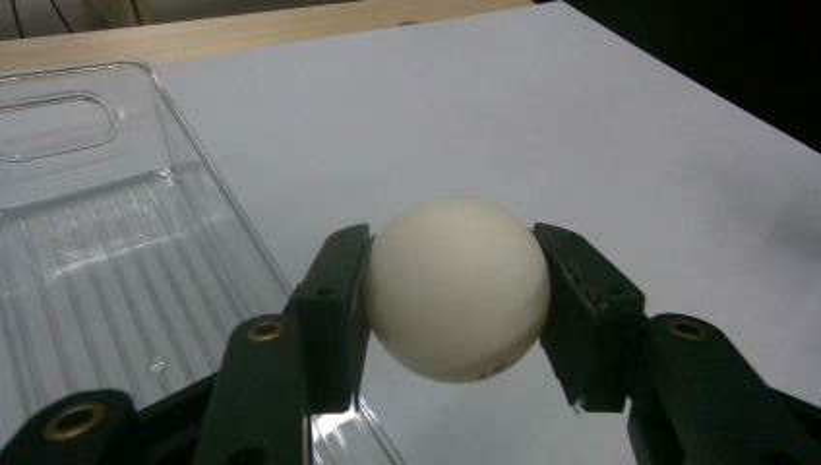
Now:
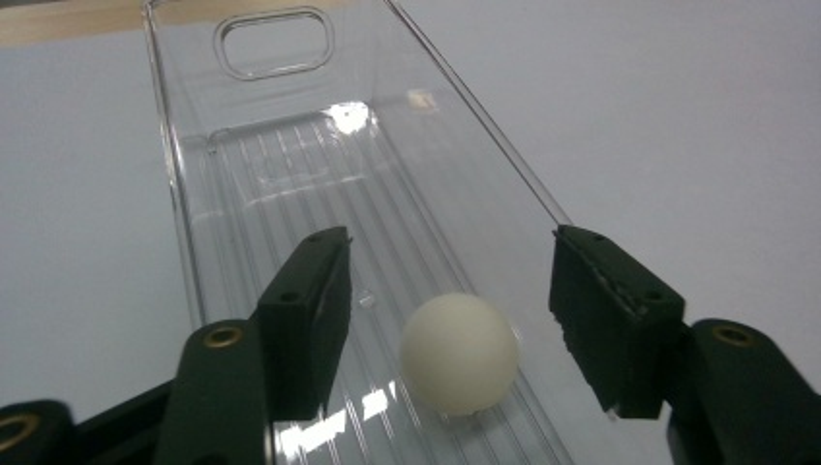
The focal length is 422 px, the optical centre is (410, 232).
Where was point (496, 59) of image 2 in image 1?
[302, 117]
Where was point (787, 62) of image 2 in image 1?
[544, 108]
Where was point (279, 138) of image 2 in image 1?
[69, 213]
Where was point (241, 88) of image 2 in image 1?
[12, 168]
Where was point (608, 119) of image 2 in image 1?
[399, 166]
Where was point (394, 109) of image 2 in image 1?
[197, 173]
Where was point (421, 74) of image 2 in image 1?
[227, 136]
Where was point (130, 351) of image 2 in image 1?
out of view
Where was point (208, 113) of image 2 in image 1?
out of view
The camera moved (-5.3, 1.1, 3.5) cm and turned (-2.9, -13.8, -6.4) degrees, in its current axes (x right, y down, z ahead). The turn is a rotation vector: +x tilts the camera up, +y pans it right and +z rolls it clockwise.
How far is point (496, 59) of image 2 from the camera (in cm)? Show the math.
Match in image 1: (302, 117)
Lens distortion: small
Corrected for the turn = (302, 117) rotated by (2.9, 13.8, 6.4) degrees = (419, 92)
Shift in x = 419 - 496 = -77 px
Pixels from centre = 419 - 410 = 9 px
Depth = (focal length * move right - pixels from centre * move ahead) / shift = (422 * (-5.3) - 9 * 3.5) / (-77) = (-2236.6 - 31.5) / (-77) = -2268.1 / (-77) = 29.5 cm
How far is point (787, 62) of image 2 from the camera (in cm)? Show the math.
Match in image 1: (544, 108)
Lens distortion: small
Corrected for the turn = (544, 108) rotated by (2.9, 13.8, 6.4) degrees = (688, 92)
Shift in x = 688 - 787 = -99 px
Pixels from centre = 688 - 410 = 278 px
Depth = (focal length * move right - pixels from centre * move ahead) / shift = (422 * (-5.3) - 278 * 3.5) / (-99) = (-2236.6 - 973) / (-99) = -3209.6 / (-99) = 32.4 cm
